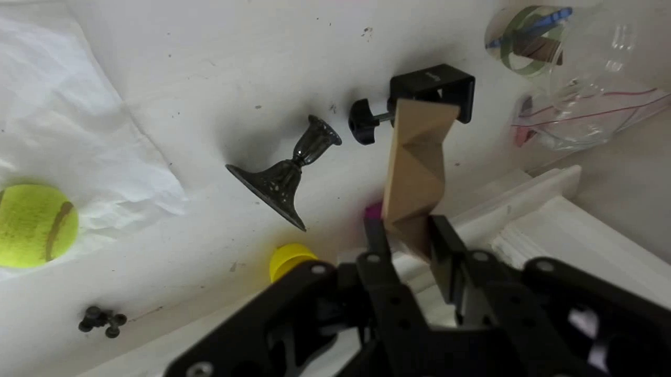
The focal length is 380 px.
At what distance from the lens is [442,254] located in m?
0.146

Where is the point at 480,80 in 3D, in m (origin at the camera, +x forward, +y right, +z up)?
(0.445, 0.166, 0.128)

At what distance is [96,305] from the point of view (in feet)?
1.338

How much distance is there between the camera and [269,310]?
10.1cm

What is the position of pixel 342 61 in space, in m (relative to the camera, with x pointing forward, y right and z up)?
(0.365, 0.004, 0.123)

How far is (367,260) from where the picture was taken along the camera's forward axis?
126 millimetres

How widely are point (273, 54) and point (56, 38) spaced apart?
0.155 m

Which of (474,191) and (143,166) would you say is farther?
(474,191)

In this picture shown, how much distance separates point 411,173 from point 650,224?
486mm

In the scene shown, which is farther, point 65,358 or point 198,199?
point 65,358

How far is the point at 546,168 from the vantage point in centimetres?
58.6

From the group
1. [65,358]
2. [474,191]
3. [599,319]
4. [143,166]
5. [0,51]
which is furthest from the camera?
[474,191]

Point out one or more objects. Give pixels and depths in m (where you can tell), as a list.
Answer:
- dark metal candle holder [283, 180]: 0.353 m
- clear cup [595, 57]
- purple cup [373, 211]
- black clamp [433, 84]: 0.373 m
- tan wooden block [417, 167]: 0.156 m
- yellow cup [288, 259]

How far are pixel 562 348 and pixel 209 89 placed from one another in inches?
12.62

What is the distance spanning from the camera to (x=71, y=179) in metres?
0.318

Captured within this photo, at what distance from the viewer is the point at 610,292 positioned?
0.107 metres

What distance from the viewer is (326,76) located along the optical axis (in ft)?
1.207

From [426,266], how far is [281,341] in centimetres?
39.6
